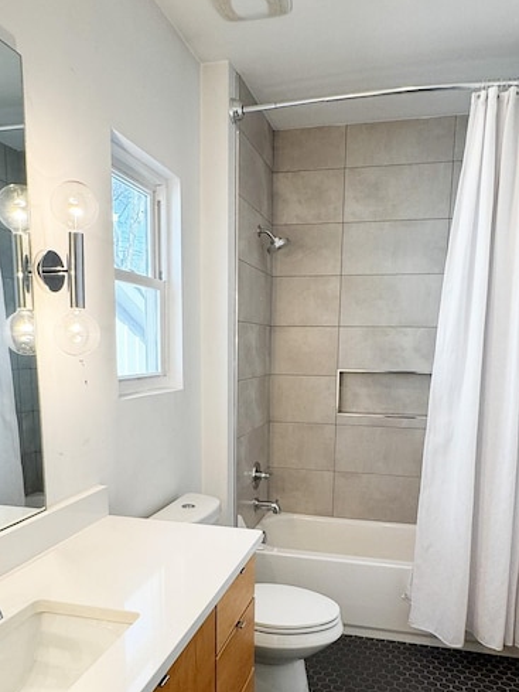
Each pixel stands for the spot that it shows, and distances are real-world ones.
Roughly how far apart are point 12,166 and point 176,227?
0.98m

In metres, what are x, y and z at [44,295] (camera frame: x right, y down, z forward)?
(-0.57, -0.12, 1.56)

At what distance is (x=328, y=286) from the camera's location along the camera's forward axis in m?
3.40

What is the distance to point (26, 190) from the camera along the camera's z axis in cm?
152

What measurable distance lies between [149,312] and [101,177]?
2.12 ft

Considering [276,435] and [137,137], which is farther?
[276,435]

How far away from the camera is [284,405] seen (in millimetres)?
3441

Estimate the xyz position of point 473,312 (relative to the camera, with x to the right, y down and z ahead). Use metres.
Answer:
(0.89, -0.12, 2.42)

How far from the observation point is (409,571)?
2.55m

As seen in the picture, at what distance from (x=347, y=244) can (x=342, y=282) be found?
0.21 metres

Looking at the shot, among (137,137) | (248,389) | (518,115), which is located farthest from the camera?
(248,389)

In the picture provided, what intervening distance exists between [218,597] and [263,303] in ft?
7.02

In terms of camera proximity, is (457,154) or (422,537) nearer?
(422,537)

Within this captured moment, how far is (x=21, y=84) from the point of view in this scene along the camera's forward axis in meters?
1.51

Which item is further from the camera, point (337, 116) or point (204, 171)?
point (337, 116)

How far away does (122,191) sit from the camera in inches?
87.8

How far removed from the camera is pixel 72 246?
5.12ft

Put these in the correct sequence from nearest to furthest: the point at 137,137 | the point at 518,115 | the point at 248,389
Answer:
the point at 137,137 < the point at 518,115 < the point at 248,389

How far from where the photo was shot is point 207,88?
2.68 m

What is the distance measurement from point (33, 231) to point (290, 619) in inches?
59.3

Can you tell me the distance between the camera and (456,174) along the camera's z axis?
324cm

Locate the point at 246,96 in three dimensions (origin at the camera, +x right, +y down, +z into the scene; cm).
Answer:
(-6, -114, 293)

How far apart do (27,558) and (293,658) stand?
1063mm
